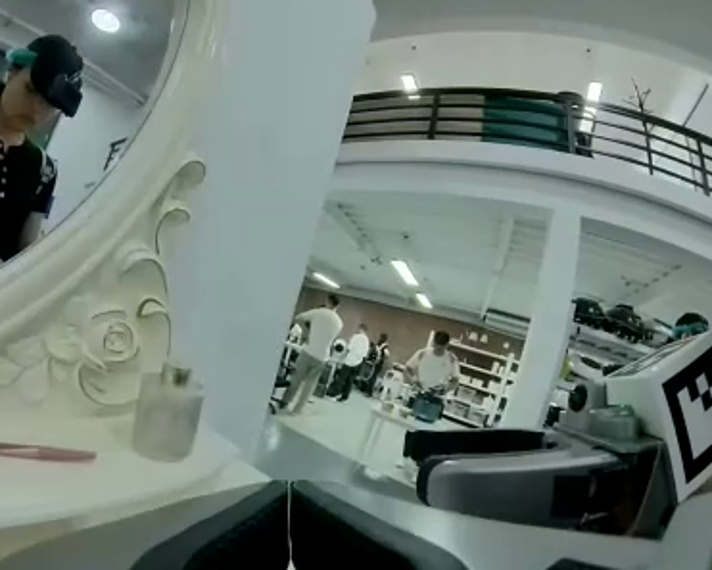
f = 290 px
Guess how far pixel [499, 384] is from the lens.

4.43 m

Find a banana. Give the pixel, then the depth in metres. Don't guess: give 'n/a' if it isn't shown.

n/a

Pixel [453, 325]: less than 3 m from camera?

no

